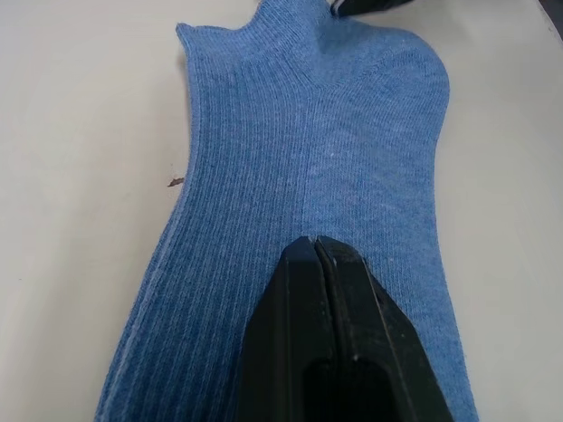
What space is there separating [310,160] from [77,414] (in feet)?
0.295

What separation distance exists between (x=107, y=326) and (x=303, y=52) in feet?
0.375

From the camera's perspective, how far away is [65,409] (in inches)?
3.17

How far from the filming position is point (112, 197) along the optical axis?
0.114m

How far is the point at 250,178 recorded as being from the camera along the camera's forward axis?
0.355ft

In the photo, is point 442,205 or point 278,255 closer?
point 278,255

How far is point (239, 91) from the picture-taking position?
0.411ft

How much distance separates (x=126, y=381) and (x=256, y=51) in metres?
0.117

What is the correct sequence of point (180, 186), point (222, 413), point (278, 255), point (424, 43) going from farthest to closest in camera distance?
1. point (424, 43)
2. point (180, 186)
3. point (278, 255)
4. point (222, 413)

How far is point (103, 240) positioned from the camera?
10.6cm

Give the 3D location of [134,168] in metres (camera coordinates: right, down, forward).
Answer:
(-0.050, -0.014, 0.120)

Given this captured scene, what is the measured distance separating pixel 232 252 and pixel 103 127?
75mm

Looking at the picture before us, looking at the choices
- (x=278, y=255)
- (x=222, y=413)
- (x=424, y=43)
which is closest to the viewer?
(x=222, y=413)

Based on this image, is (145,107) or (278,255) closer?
(278,255)

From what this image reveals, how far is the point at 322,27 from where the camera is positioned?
0.479 ft

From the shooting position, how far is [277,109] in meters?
0.124

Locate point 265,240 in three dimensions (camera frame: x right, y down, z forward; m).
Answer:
(-0.004, 0.008, 0.098)

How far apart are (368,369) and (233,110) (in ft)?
0.305

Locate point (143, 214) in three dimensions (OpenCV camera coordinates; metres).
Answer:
(-0.043, 0.001, 0.110)

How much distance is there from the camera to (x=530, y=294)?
10.3 cm

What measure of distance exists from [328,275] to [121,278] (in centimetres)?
6.0

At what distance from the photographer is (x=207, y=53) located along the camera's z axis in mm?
132

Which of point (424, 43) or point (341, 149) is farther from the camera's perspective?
point (424, 43)
